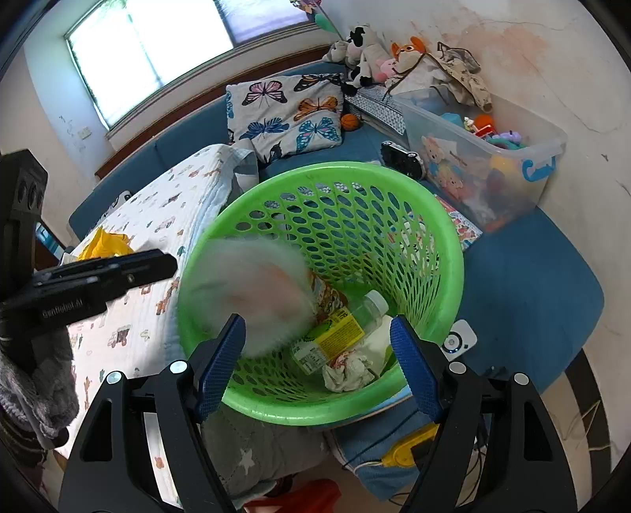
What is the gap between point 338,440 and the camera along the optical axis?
0.349 m

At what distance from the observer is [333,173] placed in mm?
279

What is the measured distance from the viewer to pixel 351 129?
1037mm

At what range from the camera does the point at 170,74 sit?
1.302m

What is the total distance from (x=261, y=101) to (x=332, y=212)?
0.978 m

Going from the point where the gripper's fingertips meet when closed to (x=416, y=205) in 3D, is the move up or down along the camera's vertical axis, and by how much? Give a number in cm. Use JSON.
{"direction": "up", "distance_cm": 8.4}

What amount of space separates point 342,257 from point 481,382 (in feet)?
1.073

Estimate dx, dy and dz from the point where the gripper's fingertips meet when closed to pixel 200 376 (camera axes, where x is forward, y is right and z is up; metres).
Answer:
(-0.060, -0.042, -0.006)

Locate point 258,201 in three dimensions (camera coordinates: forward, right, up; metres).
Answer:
(0.293, -0.074, 0.066)

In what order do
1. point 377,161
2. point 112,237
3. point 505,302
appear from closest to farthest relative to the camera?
point 112,237, point 505,302, point 377,161

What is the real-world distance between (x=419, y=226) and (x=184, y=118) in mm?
1460

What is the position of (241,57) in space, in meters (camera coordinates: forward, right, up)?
(1.339, -0.582, 1.502)

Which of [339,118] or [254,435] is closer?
[254,435]

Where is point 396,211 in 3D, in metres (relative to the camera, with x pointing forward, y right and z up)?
(0.256, 0.087, 0.047)

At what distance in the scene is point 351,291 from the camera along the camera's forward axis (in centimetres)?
42.7

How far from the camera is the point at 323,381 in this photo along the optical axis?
11.30 inches

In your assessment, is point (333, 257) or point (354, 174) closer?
point (354, 174)

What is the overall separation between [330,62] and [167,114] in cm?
108.6

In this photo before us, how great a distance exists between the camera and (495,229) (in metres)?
0.478

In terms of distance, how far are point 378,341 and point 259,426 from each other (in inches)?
7.71

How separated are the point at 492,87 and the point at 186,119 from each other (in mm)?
1385

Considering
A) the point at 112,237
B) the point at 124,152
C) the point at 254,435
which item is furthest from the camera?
the point at 124,152

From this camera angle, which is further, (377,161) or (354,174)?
(377,161)

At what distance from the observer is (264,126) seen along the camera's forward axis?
1018mm

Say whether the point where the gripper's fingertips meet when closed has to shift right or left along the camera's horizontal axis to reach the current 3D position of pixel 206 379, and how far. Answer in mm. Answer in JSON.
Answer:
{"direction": "left", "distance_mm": 39}

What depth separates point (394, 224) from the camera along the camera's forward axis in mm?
274

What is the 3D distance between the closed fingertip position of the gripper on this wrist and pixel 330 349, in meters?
0.194
